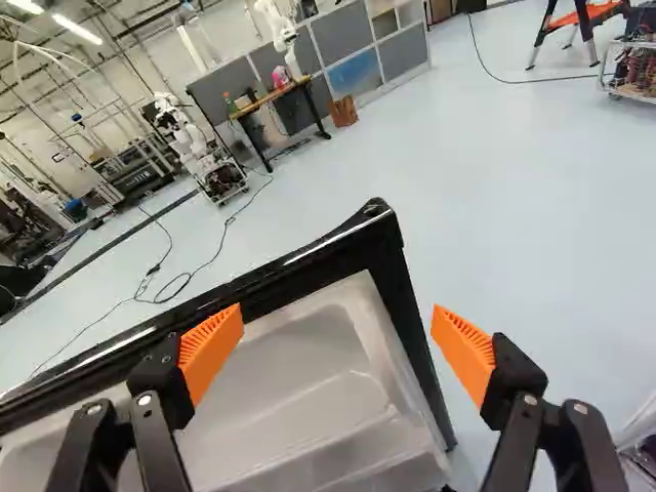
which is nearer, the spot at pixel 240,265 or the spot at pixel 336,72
The spot at pixel 240,265
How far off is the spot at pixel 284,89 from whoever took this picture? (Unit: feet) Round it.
9 feet
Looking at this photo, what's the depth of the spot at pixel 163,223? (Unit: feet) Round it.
10 feet
